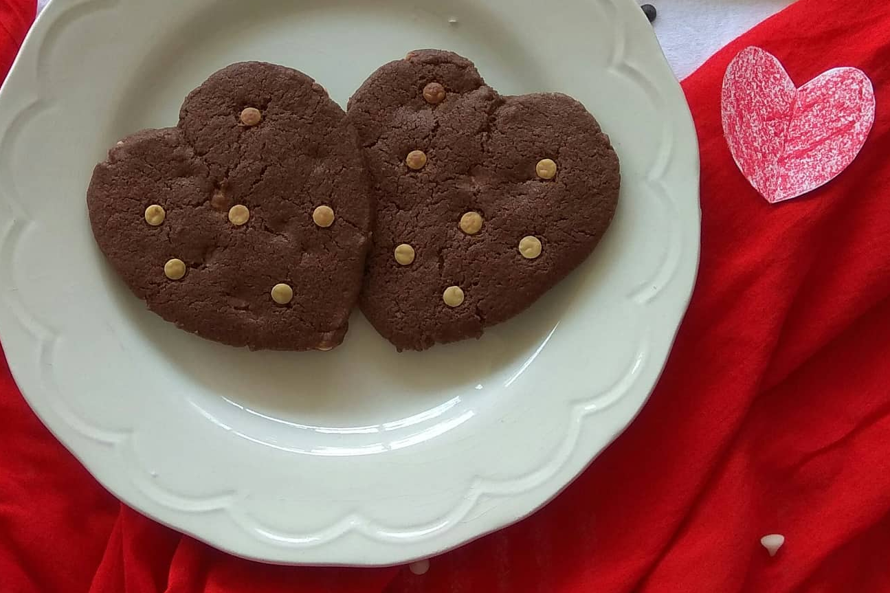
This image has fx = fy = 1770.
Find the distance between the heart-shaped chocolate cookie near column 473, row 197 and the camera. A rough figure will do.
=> 57 centimeters
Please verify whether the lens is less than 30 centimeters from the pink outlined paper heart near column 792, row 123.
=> No
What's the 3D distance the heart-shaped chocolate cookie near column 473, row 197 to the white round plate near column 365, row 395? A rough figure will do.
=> 8 centimeters
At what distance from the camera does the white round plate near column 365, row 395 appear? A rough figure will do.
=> 58 centimeters
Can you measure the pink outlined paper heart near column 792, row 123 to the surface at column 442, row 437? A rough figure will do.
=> 15 centimeters
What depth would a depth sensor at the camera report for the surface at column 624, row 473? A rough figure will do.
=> 57 centimeters
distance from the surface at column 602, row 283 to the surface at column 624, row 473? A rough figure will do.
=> 6 centimeters
